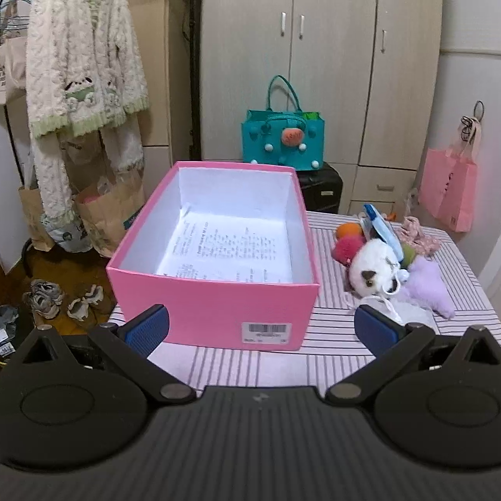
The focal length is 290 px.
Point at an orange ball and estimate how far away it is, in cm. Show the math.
Position in the image: (349, 228)
Edge pixels: (335, 232), (361, 227)
Size in pixels = sqrt((361 - 335)^2 + (232 - 227)^2) = 26 px
Physical size ≈ 4.6 cm
Distance from the camera = focal length * physical size / size in pixels = 290 * 4.6 / 26 = 51.3 cm
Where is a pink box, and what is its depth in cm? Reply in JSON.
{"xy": [219, 246], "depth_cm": 46.3}
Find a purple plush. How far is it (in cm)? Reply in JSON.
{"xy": [424, 288], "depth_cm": 36.1}
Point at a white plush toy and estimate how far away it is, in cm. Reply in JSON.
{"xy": [375, 270], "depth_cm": 35.8}
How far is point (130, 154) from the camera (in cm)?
118.1
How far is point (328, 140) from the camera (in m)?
1.18
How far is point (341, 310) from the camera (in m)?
0.37
